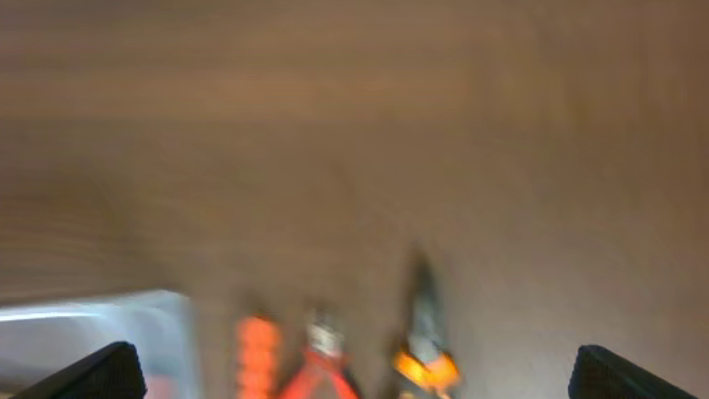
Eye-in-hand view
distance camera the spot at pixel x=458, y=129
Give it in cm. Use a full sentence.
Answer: Relative to the camera, the spot at pixel x=458, y=129 sits at a depth of 29.2 cm.
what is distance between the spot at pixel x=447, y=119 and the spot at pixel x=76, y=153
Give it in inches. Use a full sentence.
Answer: Between the spot at pixel x=447, y=119 and the spot at pixel x=76, y=153, the distance is 10.0 in.
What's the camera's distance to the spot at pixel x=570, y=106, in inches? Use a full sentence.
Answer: The distance from the camera to the spot at pixel x=570, y=106 is 11.3 in.
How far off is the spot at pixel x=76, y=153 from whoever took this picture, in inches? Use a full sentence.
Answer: The spot at pixel x=76, y=153 has a depth from the camera of 12.1 in.
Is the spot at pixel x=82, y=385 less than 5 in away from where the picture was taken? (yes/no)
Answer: Yes
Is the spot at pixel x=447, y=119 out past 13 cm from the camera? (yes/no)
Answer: Yes
